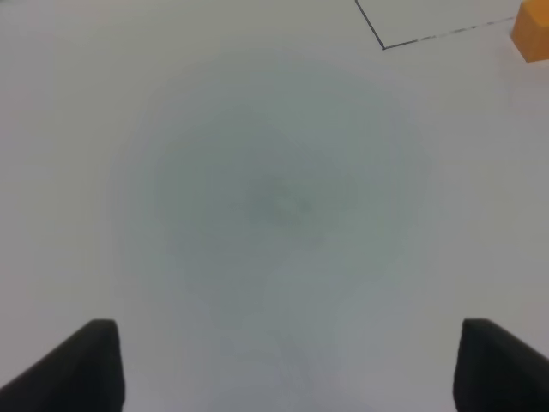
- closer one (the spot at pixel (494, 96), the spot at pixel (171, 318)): the spot at pixel (171, 318)
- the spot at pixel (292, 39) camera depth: 20.8 inches
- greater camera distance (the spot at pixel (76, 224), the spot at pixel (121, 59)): the spot at pixel (121, 59)
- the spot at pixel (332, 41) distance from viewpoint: 20.5 inches
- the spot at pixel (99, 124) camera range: 19.1 inches
